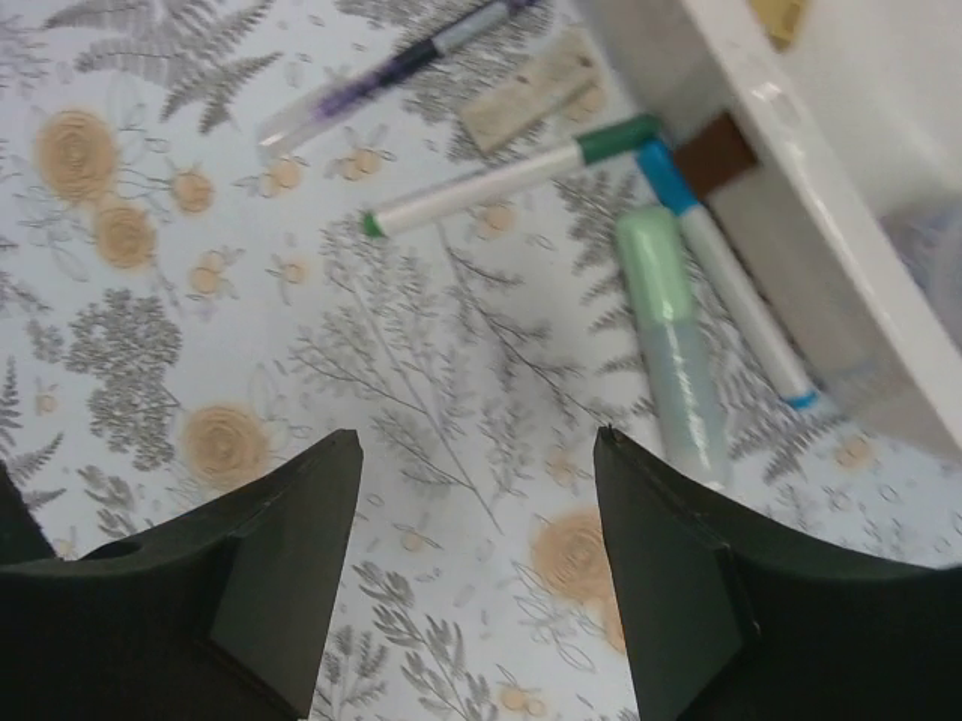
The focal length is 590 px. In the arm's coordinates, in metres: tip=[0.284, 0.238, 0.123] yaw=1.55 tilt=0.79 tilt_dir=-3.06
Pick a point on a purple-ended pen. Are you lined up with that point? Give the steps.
Purple-ended pen: pixel (322, 108)
Spot straight below the gripper: (504, 389)
Offset right in the picture ~ -0.075 m
Offset up in the picture ~ 0.117 m
Picture right, in the arm's axes = (cos(yaw), sin(yaw)) = (cos(1.55), sin(1.55)) = (0.021, 1.000)
Picture up, in the arm's axes = (-sin(yaw), cos(yaw)) = (-1.000, 0.021)
Move = offset right * picture right + offset up * picture up = -0.075 * (0.021, 1.000) + 0.117 * (-1.000, 0.021) = (-0.119, -0.073) m
Target = tip + move = (0.284, 0.238) + (-0.119, -0.073) = (0.165, 0.165) m
Length of the move = sqrt((-0.119)**2 + (-0.073)**2) = 0.140 m
Lined up (within 0.02 m)? 0.140 >= 0.02, so no
